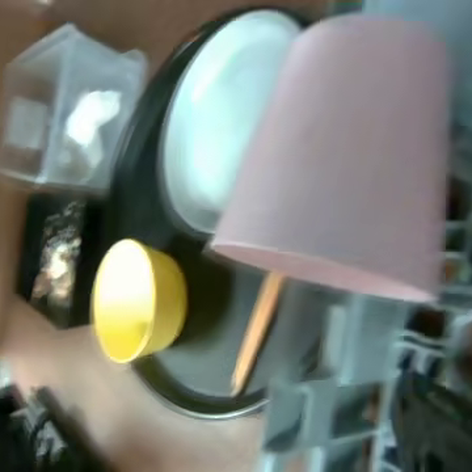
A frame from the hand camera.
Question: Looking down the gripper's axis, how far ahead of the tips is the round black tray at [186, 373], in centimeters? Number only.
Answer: 23.9

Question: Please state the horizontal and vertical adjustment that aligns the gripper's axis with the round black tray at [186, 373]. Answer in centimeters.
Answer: 0.5 to the left, 21.4 down

